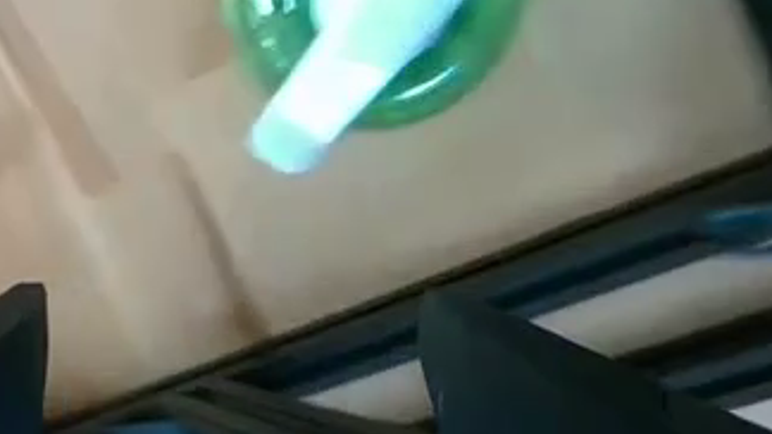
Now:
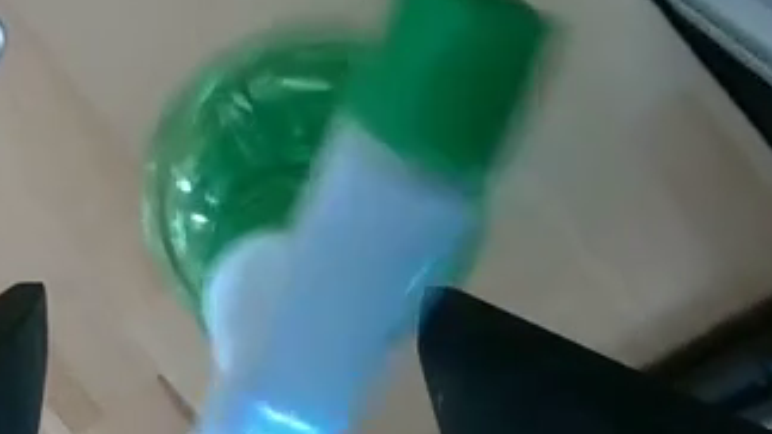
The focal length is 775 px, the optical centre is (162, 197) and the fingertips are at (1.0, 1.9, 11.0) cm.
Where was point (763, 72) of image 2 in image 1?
out of view
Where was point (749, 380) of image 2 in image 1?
[682, 227]
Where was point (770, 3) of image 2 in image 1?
out of view
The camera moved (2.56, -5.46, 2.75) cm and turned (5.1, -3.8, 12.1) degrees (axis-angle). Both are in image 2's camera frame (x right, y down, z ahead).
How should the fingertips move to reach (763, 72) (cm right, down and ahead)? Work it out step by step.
Same point in image 1: out of view, so can't triangulate
Estimated depth ≈ 18.0 cm
Right of the camera ≈ 14.2 cm
Down from the camera ≈ -2.9 cm
Offset = (right, down, depth) - fingertips = (14.2, -2.9, 18.0) - (1.0, 1.9, 11.0) = (13.2, -4.8, 7.0) cm
Would the fingertips close on that exact spot? no
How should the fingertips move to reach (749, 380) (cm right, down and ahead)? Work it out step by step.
Same point in image 1: (682, 227)
Lens distortion: small
Without the rotation = (682, 227) rotated by (-5.1, 3.8, -12.1) degrees = (762, 178)
Parallax in y = 178 - 380 = -202 px
Pixels from centre = 178 - 197 = -19 px
Depth = (focal length * move down - pixels from centre * move ahead) / parallax = (775 * (-5.46) - (-19) * 2.75) / (-202) = (-4231.5 - (-52.25)) / (-202) = -4179.25 / (-202) = 20.7 cm
Right of the camera ≈ 15.9 cm
Down from the camera ≈ 5.0 cm
Offset = (right, down, depth) - fingertips = (15.9, 5.0, 20.7) - (1.0, 1.9, 11.0) = (14.9, 3.1, 9.7) cm
Would the fingertips close on that exact spot? no
